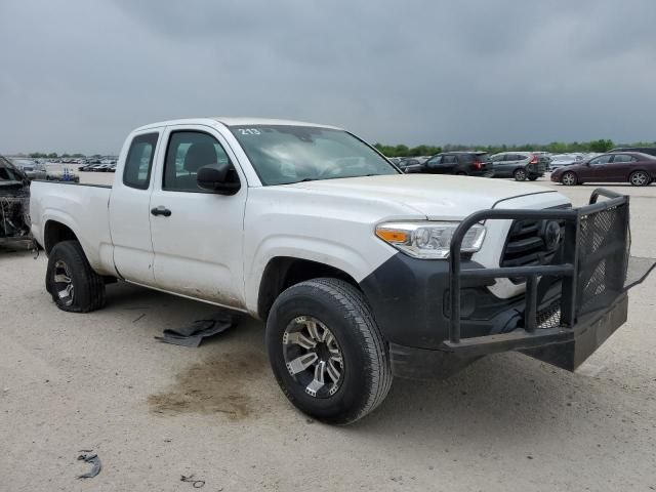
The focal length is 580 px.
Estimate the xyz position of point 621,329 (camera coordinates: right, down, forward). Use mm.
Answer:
(2580, 734, 5137)

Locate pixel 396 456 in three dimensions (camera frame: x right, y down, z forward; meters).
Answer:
(0.38, 1.16, 3.23)

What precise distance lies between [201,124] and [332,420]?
8.11 ft

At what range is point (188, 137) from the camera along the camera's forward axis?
4684 mm

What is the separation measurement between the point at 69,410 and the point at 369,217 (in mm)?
2326

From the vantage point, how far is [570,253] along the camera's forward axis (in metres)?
3.02

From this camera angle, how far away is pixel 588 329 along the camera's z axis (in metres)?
3.18

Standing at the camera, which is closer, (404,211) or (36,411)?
(404,211)

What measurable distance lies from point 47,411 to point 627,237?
3.91 meters

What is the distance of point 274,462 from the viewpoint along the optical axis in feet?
10.4

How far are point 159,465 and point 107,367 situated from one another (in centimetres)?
164

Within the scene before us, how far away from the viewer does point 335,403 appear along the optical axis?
11.2ft

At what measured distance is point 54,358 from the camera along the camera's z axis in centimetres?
472

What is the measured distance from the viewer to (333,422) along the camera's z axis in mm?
3484

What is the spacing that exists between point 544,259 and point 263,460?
198 centimetres

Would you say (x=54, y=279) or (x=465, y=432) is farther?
(x=54, y=279)

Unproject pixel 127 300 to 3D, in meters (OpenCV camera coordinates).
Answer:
(-2.22, 0.61, 6.49)

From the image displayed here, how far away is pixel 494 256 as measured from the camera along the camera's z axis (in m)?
3.12

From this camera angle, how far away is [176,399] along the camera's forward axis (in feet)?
13.0

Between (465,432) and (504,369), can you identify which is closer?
(465,432)

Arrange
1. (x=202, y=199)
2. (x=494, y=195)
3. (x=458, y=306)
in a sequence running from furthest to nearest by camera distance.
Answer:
(x=202, y=199), (x=494, y=195), (x=458, y=306)

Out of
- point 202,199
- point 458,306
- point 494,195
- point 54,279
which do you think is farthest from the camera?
point 54,279

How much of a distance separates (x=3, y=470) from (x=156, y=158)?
2.62 m
